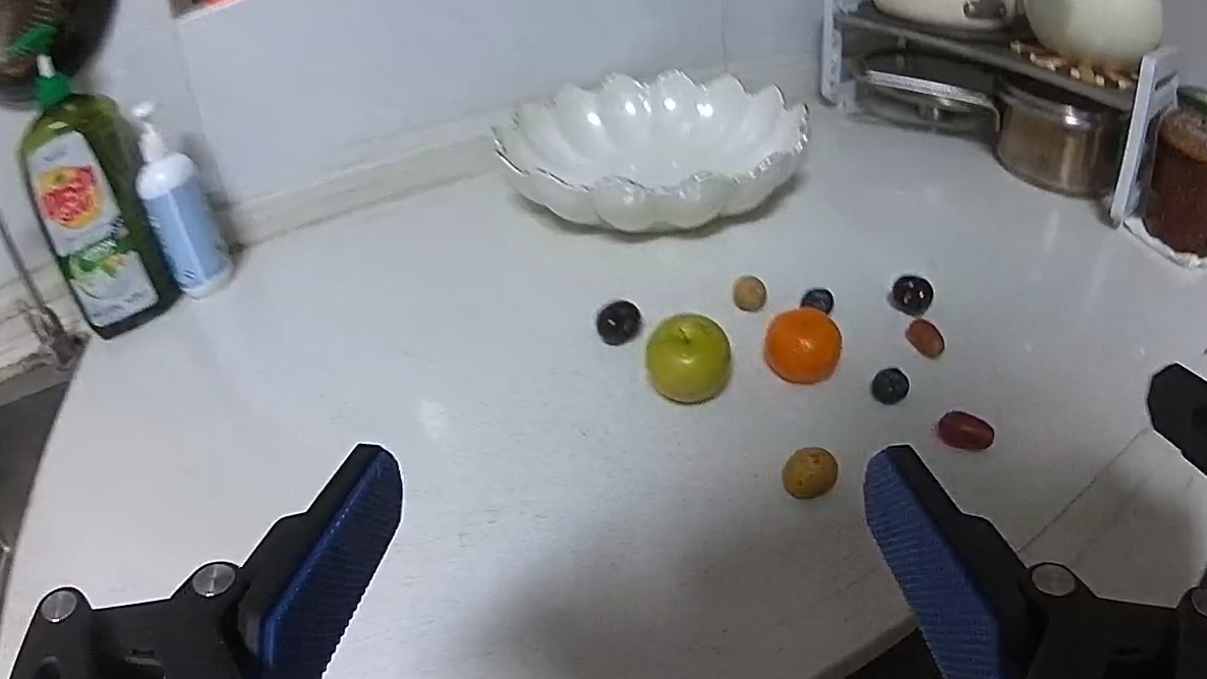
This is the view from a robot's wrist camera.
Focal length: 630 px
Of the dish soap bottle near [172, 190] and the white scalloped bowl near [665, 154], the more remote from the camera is the white scalloped bowl.
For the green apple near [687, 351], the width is 1.8 inches.
